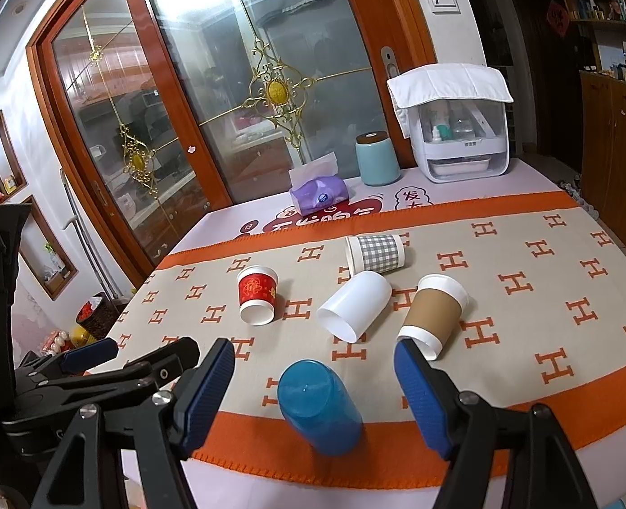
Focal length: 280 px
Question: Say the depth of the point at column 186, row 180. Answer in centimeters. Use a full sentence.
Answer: The distance between the lens and the point at column 186, row 180 is 111 centimeters.

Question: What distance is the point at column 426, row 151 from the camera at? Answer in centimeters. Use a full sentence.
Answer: The camera sees the point at column 426, row 151 at a depth of 60 centimeters.

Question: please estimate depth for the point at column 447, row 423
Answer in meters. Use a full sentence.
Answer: In camera coordinates, the point at column 447, row 423 has a depth of 0.07 meters.

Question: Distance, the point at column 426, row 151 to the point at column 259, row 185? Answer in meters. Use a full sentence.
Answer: The point at column 259, row 185 lies at a distance from the point at column 426, row 151 of about 0.60 meters.

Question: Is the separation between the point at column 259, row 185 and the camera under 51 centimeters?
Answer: No.

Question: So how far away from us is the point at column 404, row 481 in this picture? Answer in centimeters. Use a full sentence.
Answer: From the viewpoint of this photo, the point at column 404, row 481 is 19 centimeters away.

